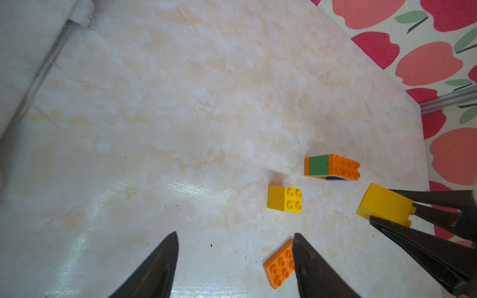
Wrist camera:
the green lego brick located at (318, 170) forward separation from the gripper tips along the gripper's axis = 0.17 meters.
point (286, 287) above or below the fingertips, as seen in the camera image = Below.
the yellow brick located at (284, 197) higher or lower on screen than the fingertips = Higher.
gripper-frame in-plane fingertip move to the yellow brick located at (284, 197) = 0.07 meters right, 0.08 meters down.
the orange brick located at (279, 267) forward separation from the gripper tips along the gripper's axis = 0.08 meters.
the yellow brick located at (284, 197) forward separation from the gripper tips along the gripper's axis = 0.12 meters.
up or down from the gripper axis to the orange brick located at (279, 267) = Down.
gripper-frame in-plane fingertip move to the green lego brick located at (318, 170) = 0.14 meters right, 0.07 meters down.
